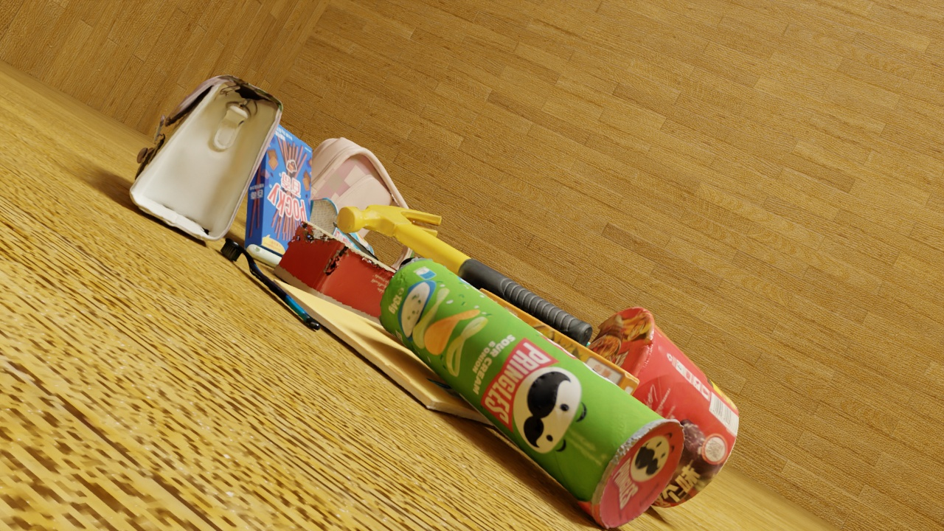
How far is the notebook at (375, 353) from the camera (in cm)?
54.9
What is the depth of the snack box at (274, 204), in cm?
77.5
